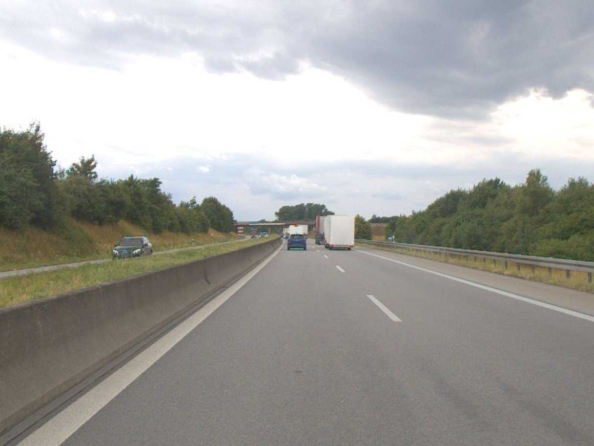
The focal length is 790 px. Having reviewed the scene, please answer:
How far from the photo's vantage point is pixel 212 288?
1959 cm

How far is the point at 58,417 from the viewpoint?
254 inches

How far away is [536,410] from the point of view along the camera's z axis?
682cm

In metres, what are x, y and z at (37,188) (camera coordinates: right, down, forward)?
(-20.98, -2.63, 64.55)

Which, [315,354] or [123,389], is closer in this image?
[123,389]

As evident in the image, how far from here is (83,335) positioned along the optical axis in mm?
8712

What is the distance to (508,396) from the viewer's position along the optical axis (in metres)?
7.29

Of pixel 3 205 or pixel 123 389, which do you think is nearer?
pixel 123 389

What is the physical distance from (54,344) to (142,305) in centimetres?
415

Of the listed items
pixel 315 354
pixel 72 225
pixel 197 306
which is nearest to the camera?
pixel 315 354

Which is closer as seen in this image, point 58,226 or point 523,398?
point 523,398

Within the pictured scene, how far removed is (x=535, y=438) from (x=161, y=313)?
323 inches

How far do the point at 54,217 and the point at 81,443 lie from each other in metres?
65.7

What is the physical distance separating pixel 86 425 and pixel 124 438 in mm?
572

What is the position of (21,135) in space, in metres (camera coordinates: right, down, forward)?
(-22.65, -6.88, 65.54)

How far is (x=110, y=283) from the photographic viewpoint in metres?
10.5

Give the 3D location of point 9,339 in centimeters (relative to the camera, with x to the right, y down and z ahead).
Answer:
(-240, 93, 667)

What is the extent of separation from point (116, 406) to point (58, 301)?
1.64 metres

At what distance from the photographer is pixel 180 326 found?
12.8 metres

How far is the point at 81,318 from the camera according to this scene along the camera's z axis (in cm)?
880

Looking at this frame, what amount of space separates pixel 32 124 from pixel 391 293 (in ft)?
176

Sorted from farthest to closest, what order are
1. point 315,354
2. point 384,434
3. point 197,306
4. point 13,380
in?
1. point 197,306
2. point 315,354
3. point 13,380
4. point 384,434

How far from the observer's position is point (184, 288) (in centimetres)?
1621
